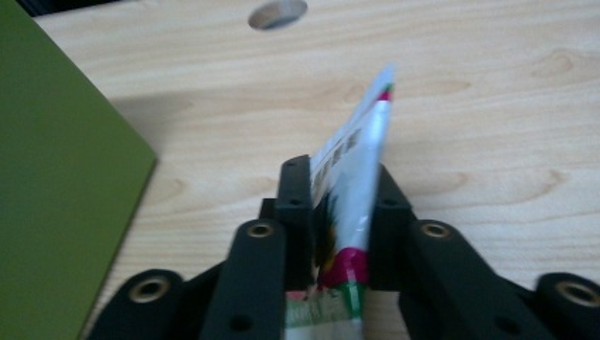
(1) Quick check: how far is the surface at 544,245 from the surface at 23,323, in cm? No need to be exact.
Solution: Estimated: 18 cm.
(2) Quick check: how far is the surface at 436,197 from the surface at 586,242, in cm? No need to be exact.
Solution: Estimated: 5 cm.
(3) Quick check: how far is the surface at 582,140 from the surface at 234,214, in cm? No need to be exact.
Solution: Estimated: 15 cm.
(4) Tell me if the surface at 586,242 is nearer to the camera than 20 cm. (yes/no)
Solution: Yes.
